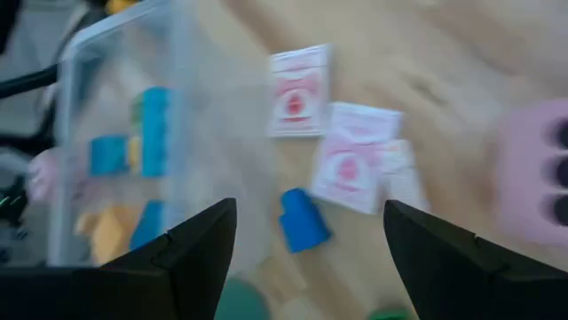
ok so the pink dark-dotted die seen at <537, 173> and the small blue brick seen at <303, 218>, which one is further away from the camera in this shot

The small blue brick.

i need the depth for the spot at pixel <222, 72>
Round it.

38 cm.

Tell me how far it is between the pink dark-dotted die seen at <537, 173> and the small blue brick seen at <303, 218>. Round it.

18 cm.

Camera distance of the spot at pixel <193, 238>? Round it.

7 cm.

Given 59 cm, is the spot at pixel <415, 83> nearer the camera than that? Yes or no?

Yes.

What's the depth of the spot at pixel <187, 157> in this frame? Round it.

41 cm.

